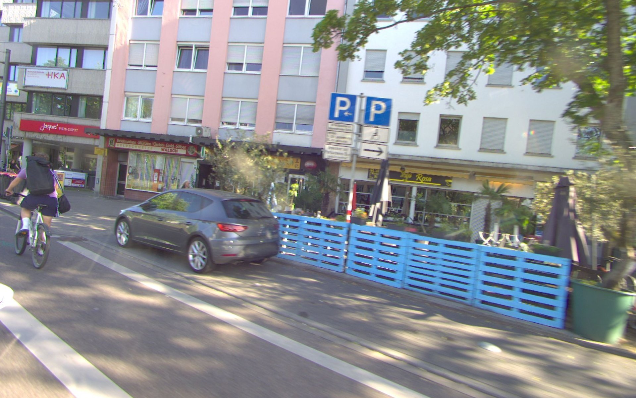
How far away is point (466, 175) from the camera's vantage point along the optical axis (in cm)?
1498

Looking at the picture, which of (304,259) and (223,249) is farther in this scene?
(304,259)

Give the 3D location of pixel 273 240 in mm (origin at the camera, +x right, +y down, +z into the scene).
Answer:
(-899, 618, 6380)

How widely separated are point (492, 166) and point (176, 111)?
55.3 feet

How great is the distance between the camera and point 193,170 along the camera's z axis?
18680 millimetres

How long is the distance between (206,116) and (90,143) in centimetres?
1498

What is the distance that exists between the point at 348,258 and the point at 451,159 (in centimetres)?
969

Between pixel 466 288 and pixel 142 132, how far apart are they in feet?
64.6

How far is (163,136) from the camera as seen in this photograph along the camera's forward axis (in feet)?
57.1

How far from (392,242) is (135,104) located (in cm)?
1969

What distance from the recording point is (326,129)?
7106 mm

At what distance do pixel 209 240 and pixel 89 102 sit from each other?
34093 mm

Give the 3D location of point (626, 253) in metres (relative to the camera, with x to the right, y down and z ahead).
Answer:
(4.20, 0.60, 4.47)

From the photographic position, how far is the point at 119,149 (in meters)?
19.4

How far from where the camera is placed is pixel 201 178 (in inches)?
735

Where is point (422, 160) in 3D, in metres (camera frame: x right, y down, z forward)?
(4.59, -2.04, 14.60)

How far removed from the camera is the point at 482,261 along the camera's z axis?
543 centimetres

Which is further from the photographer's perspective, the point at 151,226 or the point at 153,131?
the point at 153,131

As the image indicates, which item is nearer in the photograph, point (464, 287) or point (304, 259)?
point (464, 287)

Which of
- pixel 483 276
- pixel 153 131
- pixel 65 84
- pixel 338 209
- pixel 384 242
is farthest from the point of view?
pixel 65 84

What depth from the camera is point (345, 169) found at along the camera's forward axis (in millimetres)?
16681

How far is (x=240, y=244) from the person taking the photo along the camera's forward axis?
18.8 feet

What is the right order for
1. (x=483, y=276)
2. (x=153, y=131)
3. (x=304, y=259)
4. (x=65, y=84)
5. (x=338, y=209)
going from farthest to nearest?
(x=65, y=84) > (x=153, y=131) > (x=338, y=209) > (x=304, y=259) > (x=483, y=276)
